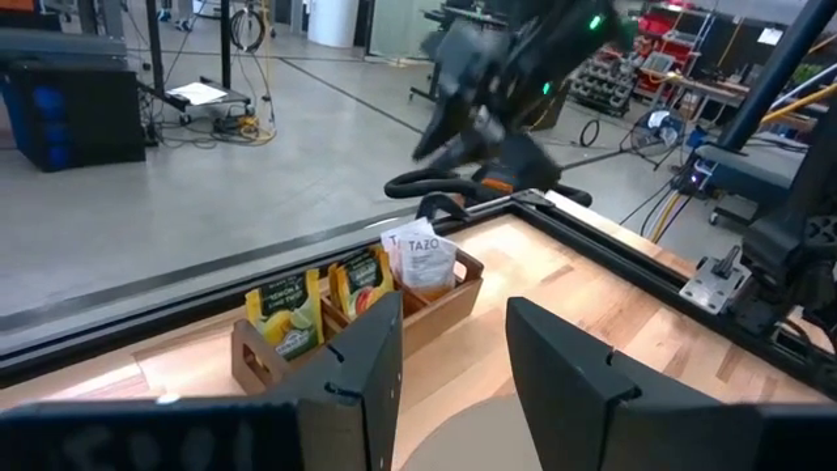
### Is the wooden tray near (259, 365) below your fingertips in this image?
yes

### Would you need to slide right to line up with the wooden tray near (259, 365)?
no

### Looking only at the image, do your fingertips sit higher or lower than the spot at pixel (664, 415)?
higher

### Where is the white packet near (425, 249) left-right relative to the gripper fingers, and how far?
left: 8 millimeters

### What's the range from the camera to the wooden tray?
~311 millimeters

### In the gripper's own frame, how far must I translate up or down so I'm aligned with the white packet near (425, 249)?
down: 105 millimeters

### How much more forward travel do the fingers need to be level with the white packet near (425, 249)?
~315 millimeters

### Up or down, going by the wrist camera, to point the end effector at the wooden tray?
down

